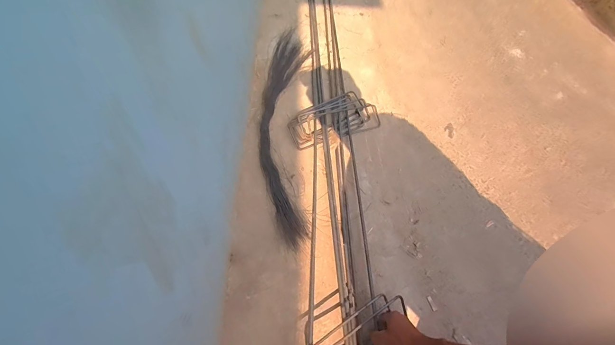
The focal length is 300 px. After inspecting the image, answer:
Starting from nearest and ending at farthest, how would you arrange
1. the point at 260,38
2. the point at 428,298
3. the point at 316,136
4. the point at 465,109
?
1. the point at 428,298
2. the point at 316,136
3. the point at 465,109
4. the point at 260,38

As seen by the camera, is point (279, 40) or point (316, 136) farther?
point (279, 40)

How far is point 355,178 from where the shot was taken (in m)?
0.840

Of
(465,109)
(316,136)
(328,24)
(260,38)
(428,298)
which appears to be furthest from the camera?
(328,24)

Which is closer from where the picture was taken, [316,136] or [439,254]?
[439,254]

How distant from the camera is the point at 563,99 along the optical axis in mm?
1099

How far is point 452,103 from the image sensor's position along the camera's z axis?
1061 mm

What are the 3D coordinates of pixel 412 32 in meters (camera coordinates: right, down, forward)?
(0.465, -0.621, 1.327)

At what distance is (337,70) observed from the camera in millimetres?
1140

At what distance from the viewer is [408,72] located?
45.95 inches

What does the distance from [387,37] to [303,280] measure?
3.575 feet

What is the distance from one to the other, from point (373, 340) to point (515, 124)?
88.0 centimetres

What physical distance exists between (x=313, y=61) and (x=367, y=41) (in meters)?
0.277

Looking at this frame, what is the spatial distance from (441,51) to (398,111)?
425 mm

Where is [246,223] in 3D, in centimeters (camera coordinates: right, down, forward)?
(-15.1, 12.7, 73.7)

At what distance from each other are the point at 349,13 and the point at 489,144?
0.879 metres

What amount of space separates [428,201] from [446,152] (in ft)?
0.695

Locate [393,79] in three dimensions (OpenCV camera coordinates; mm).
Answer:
(326, -355, 1136)

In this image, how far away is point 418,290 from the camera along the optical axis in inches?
27.29

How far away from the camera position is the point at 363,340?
0.619 metres

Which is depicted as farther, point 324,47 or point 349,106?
point 324,47

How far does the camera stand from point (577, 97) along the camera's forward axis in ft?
3.653

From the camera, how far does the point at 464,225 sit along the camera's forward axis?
2.540 feet
